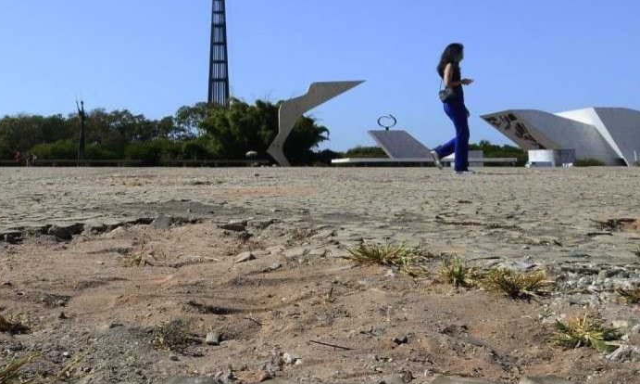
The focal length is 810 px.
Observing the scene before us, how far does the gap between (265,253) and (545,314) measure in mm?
1980

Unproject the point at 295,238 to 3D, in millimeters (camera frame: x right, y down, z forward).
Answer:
(-160, 305, 5319)

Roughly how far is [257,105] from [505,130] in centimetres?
1618

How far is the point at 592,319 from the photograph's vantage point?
118 inches

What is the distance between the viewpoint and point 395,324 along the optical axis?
3.05 meters

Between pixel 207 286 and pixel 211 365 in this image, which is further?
pixel 207 286

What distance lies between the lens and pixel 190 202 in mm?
8138

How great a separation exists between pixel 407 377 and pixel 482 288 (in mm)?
1051

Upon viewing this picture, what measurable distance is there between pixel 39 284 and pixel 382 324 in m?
1.86

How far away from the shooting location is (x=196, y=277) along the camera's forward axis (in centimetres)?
417

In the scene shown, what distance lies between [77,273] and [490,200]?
488 centimetres

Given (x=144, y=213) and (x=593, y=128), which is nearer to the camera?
(x=144, y=213)

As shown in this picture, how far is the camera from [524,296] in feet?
11.1

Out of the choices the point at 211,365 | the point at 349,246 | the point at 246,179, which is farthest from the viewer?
the point at 246,179

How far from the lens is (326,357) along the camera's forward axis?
2720mm

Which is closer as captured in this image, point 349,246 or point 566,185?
point 349,246

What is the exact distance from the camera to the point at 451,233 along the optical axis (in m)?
5.36

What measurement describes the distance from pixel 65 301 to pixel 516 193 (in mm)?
6737

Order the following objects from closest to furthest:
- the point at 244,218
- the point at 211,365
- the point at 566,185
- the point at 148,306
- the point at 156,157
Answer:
the point at 211,365, the point at 148,306, the point at 244,218, the point at 566,185, the point at 156,157

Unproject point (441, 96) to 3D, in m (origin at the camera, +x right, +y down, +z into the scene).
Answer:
(1.89, -1.50, 12.67)

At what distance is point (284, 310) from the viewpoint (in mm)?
3416

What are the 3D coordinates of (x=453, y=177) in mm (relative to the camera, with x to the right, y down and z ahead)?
(2261, -250, 13908)

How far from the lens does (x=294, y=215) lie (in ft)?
21.8
